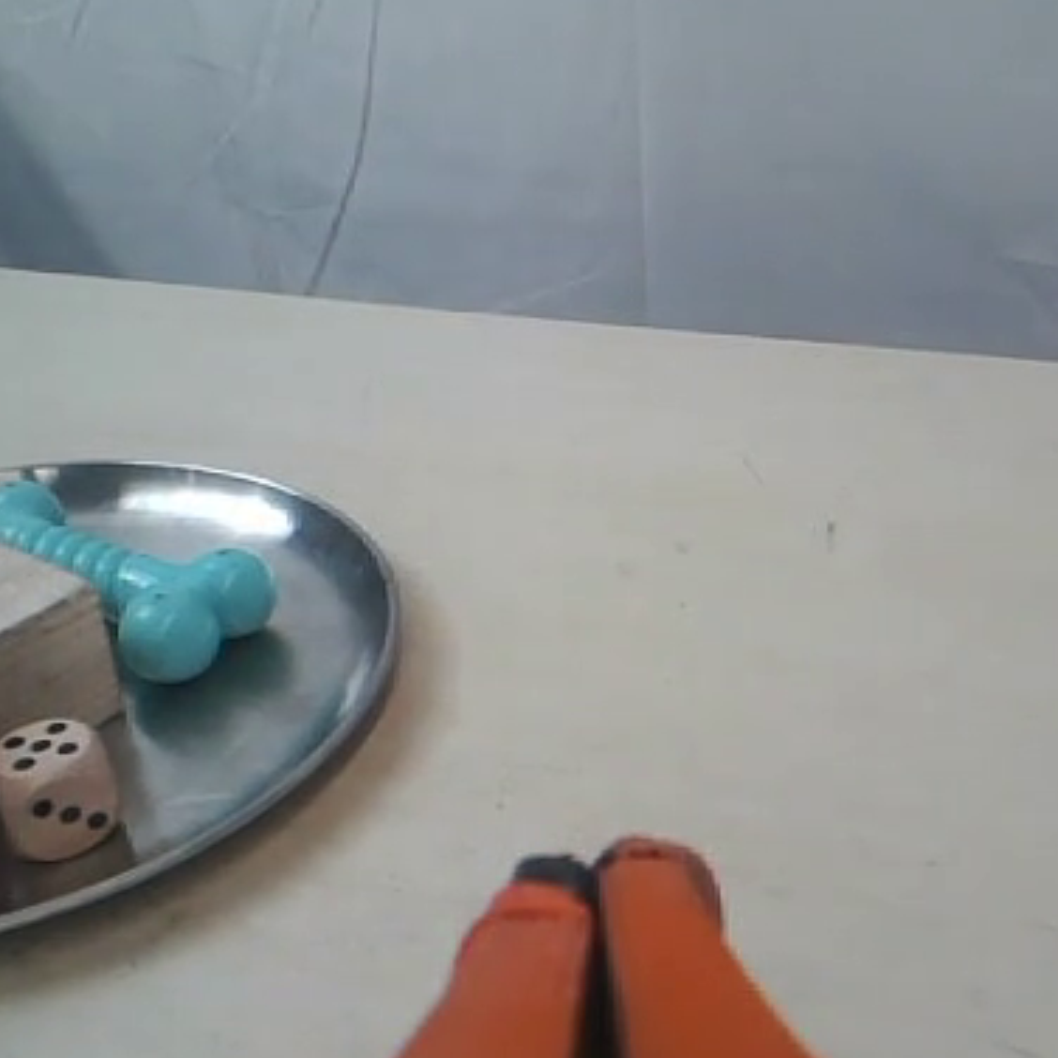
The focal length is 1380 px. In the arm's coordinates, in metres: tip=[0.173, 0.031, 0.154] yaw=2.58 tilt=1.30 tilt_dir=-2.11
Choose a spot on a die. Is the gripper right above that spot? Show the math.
Die: pixel (52, 786)
Where the gripper would land: below the image
Error right in the image ≈ -0.151 m
Error up in the image ≈ 0.195 m
Image right, in the arm's axes = (cos(yaw), sin(yaw)) = (cos(2.58), sin(2.58)) = (-0.846, 0.533)
Image up, in the arm's axes = (-sin(yaw), cos(yaw)) = (-0.533, -0.846)
Move = error right × image right + error up × image up = -0.151 × (-0.846, 0.533) + 0.195 × (-0.533, -0.846) = (0.024, -0.245) m
Goal = tip + move = (0.173, 0.031) + (0.024, -0.245) = (0.197, -0.214) m
Length of the move = √(0.024² + (-0.245)²) = 0.246 m
Lined up (within 0.02 m)? 0.246 ≥ 0.02, so no
